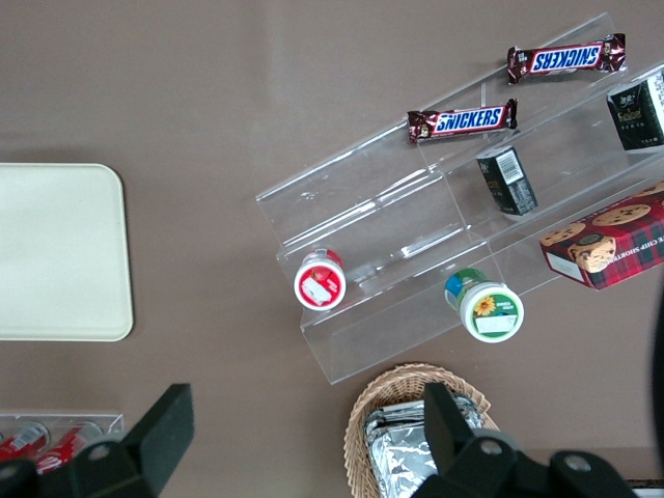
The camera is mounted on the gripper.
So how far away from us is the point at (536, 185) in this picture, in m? 0.561
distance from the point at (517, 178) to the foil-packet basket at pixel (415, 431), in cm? 34.8
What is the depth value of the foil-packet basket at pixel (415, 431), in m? 0.549
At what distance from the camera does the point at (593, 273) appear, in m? 0.350
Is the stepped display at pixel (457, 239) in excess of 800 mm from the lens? No
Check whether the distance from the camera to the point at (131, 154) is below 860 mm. Yes
